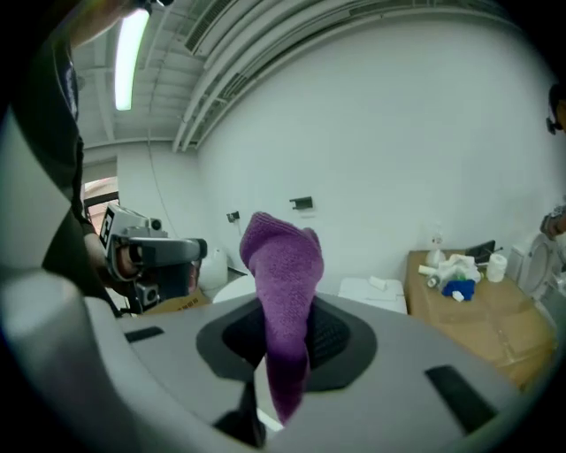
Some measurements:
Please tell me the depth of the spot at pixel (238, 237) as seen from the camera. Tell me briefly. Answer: It's 1.93 m away.
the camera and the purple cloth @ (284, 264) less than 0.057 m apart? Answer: No.
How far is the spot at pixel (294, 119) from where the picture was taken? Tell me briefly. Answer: It's roughly 0.99 m from the lens.
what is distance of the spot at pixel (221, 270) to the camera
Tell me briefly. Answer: The spot at pixel (221, 270) sits about 1.91 m away.
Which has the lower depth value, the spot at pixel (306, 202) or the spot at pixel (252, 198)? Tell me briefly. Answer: It's the spot at pixel (306, 202).
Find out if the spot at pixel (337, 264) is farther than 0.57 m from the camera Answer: Yes.
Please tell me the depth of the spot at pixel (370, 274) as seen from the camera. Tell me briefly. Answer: Close to 0.95 m.
